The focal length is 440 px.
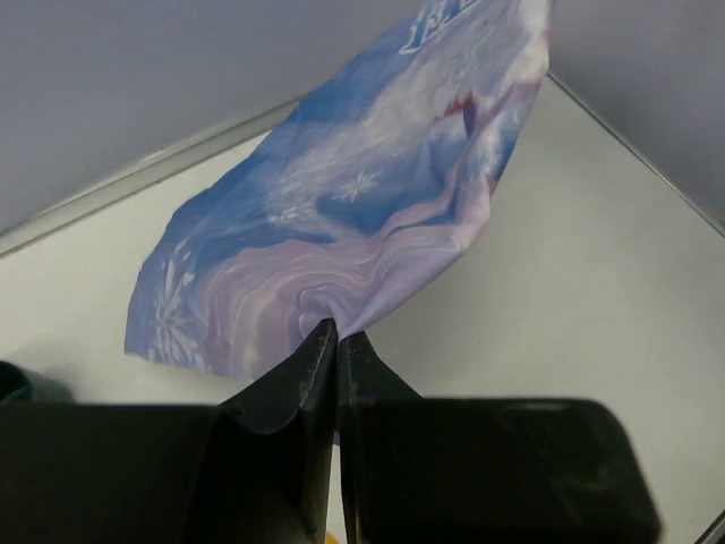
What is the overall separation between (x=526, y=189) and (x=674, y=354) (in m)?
0.275

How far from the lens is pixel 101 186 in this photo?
581 mm

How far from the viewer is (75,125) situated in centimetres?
49.5

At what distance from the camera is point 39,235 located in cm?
55.0

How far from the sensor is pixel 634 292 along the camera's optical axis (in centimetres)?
56.0

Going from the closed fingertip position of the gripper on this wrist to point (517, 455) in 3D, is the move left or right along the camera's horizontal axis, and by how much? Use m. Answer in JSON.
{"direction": "right", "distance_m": 0.017}

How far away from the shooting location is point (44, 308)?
50.9 cm

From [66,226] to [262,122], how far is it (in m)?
0.294

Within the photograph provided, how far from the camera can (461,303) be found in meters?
0.538

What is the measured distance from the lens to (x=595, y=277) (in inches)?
22.24

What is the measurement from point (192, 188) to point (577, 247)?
51.5cm

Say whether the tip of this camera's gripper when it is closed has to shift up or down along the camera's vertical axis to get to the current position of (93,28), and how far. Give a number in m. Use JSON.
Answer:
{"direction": "up", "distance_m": 0.261}

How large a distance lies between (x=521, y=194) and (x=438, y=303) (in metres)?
0.207

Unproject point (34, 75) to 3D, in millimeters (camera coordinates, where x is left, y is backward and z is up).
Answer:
(317, -428, 199)

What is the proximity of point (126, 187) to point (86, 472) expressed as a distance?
25.20 inches

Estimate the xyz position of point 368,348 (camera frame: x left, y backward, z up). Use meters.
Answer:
(-0.003, -0.114, -0.018)

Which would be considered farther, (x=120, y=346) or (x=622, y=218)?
(x=622, y=218)

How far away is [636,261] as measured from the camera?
0.579 m

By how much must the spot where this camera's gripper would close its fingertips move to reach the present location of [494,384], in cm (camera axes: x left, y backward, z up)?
(-16.0, -35.2, -10.3)

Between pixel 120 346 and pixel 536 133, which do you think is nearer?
pixel 120 346

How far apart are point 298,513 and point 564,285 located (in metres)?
0.561

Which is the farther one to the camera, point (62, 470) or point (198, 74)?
point (198, 74)

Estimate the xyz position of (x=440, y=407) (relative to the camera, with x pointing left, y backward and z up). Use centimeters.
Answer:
(-0.6, -3.4, -1.0)

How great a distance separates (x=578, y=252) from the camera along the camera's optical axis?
577 millimetres

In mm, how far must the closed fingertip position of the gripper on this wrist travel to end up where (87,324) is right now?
469

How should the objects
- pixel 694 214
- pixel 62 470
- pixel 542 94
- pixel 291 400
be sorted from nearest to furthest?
pixel 62 470
pixel 291 400
pixel 694 214
pixel 542 94

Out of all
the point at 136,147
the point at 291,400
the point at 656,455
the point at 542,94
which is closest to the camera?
the point at 291,400
